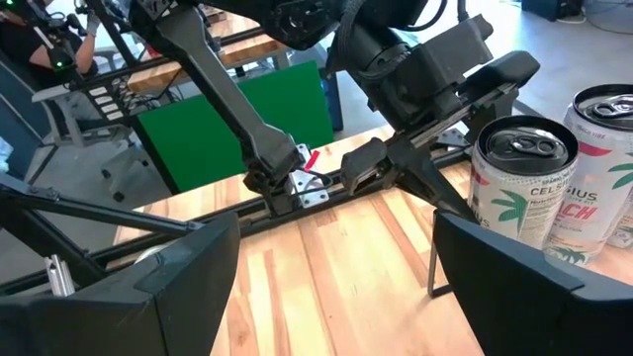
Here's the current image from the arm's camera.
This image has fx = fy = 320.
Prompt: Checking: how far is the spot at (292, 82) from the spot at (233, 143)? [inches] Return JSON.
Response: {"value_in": 16.4}

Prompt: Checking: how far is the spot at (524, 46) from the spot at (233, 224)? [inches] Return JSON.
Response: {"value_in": 128.5}

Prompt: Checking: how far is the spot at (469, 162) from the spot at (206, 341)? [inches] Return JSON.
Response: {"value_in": 24.7}

